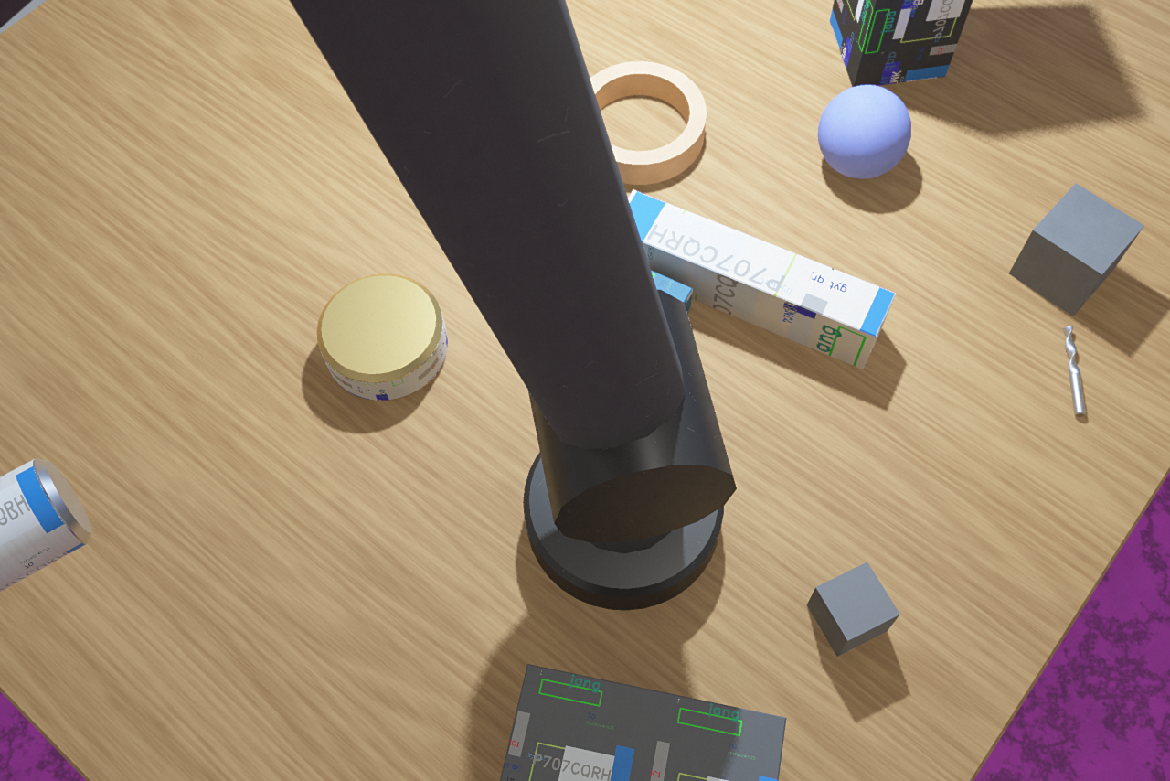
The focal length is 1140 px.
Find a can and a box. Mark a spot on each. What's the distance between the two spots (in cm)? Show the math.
Can: pixel (382, 337), depth ≈ 75.8 cm
Box: pixel (762, 282), depth ≈ 75.8 cm
Gap across the image ≈ 25.6 cm
Depth gap = 75.8 - 75.8 = 0.0 cm
Distance = √(gap across the image² + depth gap²) = √(25.6² + 0.0²) = 25.6 cm
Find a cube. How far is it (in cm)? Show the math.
Location: (852, 608)
Opposite edges: (819, 627), (884, 589)
Apparent size = √((884 - 819)² + (627 - 589)²) = 75 px
Actual size ≈ 4.5 cm
Depth = focal length × actual size / apparent size = 1140 × 4.5 / 75 = 68.4 cm
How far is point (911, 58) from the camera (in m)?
0.87
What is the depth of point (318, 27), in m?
0.30
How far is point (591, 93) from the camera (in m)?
0.38
